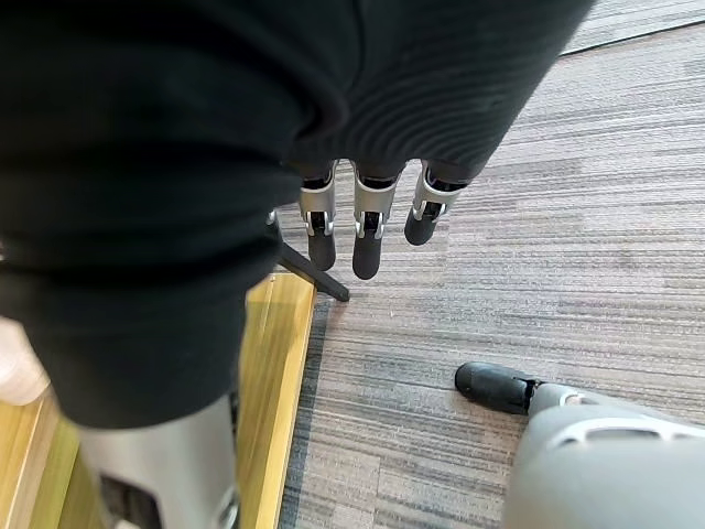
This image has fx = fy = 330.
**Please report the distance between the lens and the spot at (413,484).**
It's 19.9 in away.

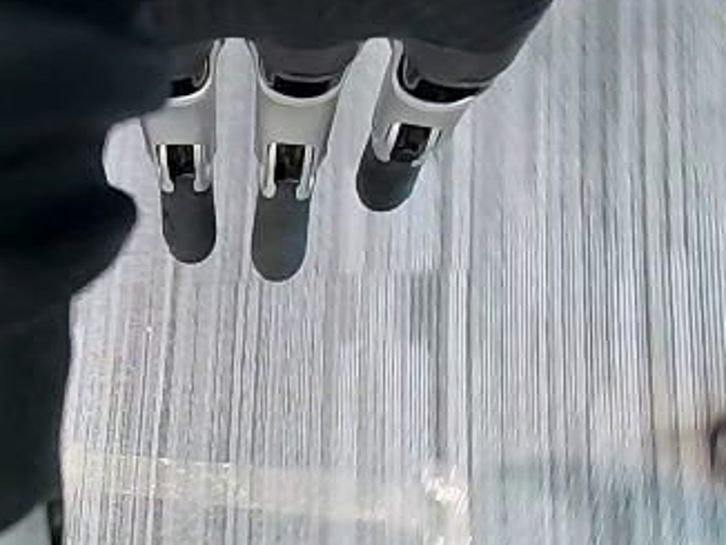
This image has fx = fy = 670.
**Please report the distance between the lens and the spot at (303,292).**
It's 21.4 in away.

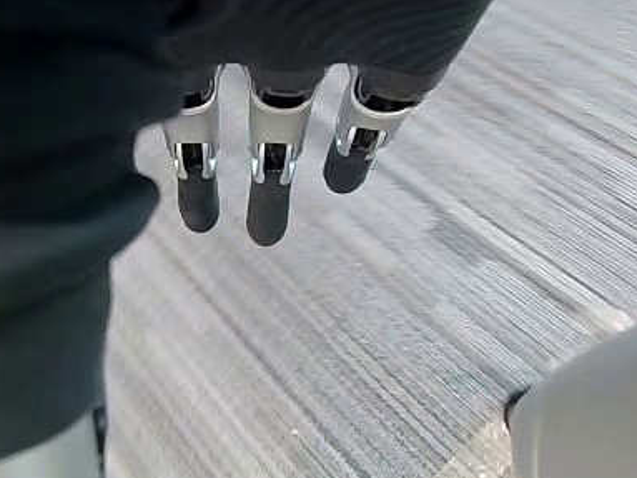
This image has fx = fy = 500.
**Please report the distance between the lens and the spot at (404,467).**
It's 18.1 in away.

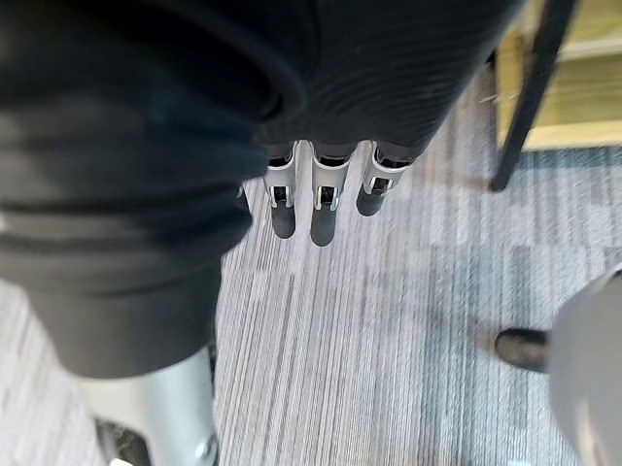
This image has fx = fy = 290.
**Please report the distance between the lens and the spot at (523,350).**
It's 16.6 in away.

